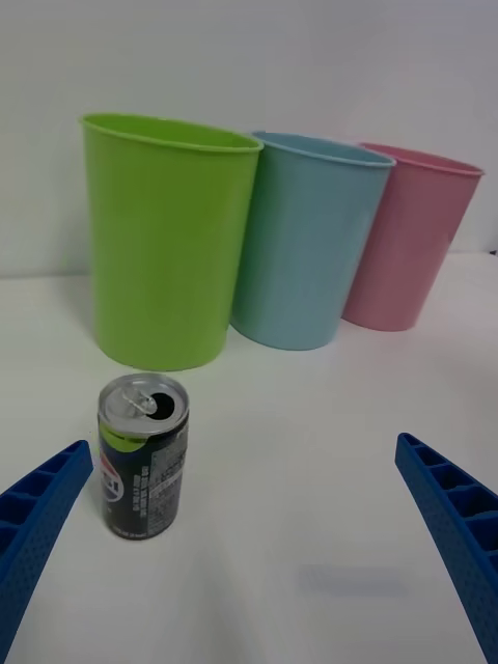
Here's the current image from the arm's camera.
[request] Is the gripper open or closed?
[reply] The gripper is open.
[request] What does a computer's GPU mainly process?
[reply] Graphics and parallel calculations
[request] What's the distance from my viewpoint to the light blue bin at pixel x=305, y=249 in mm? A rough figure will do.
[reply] It's about 421 mm away.
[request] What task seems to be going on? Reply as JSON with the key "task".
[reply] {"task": "sorting a can into one of the bins"}
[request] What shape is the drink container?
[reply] It is a cylinder.
